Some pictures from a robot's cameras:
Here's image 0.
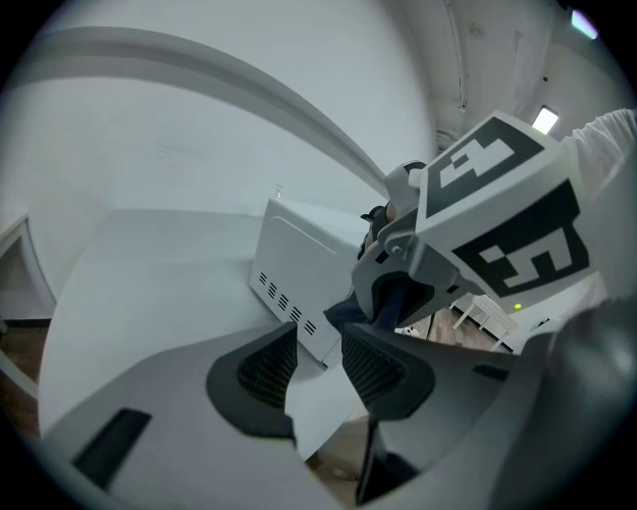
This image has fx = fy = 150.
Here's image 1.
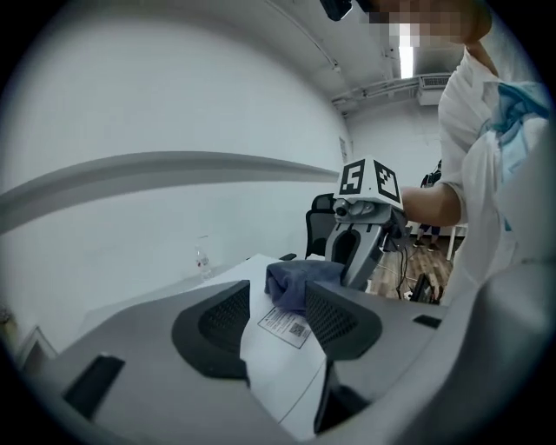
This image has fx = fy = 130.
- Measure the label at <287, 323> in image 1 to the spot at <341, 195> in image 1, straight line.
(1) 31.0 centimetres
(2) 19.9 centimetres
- 2
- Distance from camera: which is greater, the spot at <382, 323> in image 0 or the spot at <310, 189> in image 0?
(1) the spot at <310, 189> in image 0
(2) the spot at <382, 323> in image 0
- 1
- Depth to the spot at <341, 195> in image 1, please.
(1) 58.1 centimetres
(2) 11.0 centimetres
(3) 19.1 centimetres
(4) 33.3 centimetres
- 3
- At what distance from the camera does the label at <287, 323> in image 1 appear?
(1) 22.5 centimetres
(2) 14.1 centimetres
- 2
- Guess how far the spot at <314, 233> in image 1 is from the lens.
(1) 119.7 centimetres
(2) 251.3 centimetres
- 1
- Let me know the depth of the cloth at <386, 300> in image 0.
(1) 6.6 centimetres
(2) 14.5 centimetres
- 2
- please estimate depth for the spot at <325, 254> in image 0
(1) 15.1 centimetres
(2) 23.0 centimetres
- 2
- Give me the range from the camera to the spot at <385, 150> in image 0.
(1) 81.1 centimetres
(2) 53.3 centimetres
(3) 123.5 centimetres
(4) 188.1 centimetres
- 3
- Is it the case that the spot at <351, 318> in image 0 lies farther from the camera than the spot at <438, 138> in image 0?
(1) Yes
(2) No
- 2
